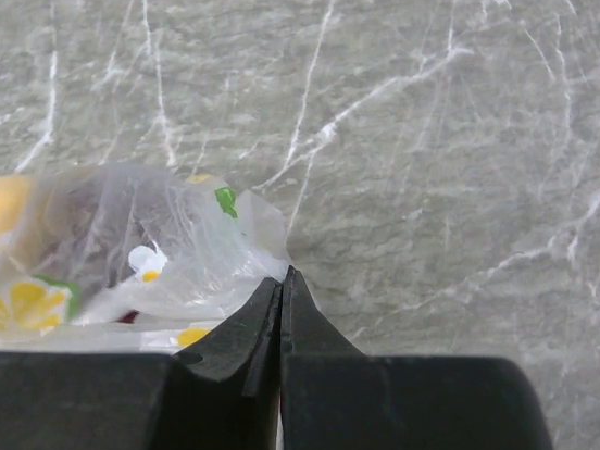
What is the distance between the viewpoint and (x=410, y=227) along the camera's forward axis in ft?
1.130

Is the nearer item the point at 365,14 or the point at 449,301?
the point at 449,301

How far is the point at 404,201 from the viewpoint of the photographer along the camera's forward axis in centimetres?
35.1

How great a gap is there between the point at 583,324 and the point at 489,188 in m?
0.122

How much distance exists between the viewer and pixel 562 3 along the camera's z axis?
1.270 feet

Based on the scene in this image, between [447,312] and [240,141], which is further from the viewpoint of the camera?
[240,141]

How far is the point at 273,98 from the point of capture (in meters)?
0.388

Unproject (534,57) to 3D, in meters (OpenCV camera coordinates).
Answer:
(0.207, -0.148, 0.375)

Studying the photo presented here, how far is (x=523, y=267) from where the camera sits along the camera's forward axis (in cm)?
32.8

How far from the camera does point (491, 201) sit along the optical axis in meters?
0.344

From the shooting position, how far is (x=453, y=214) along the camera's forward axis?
344 millimetres

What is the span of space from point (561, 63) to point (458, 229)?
0.592 ft

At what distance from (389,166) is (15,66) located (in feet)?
1.257

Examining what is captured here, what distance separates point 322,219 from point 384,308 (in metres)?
0.087

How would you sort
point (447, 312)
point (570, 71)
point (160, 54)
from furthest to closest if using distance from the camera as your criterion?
point (160, 54), point (570, 71), point (447, 312)

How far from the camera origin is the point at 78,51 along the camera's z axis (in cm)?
42.3

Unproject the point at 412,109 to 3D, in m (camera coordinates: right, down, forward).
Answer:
(0.098, -0.101, 0.372)

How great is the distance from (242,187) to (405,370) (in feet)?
1.118

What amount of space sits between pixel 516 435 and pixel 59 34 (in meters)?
0.522

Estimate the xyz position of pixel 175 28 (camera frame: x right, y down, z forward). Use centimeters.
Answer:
(-12.3, -19.3, 41.9)

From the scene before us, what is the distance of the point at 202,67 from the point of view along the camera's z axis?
40.4 cm

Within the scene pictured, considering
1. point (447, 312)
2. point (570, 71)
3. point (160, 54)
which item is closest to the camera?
point (447, 312)

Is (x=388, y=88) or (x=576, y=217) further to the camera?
(x=388, y=88)
